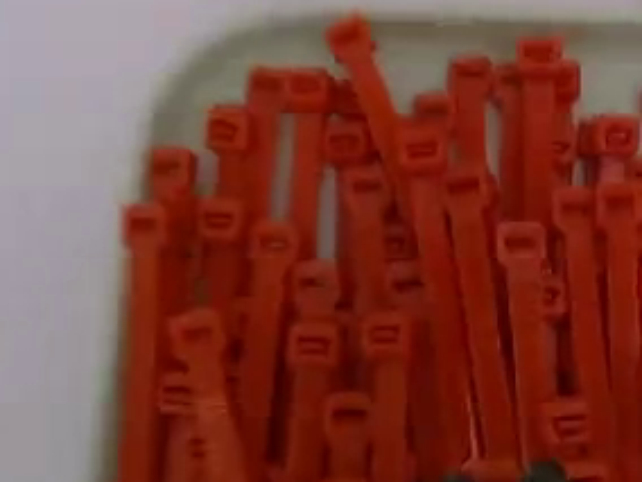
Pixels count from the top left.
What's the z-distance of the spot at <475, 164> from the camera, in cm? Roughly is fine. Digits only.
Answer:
17
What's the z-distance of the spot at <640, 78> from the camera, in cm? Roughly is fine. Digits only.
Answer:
18
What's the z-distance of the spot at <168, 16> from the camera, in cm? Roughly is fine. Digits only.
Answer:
21
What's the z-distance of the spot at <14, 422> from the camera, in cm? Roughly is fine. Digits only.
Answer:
19
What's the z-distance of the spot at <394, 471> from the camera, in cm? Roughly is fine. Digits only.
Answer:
16
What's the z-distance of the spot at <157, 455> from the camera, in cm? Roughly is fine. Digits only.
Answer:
18
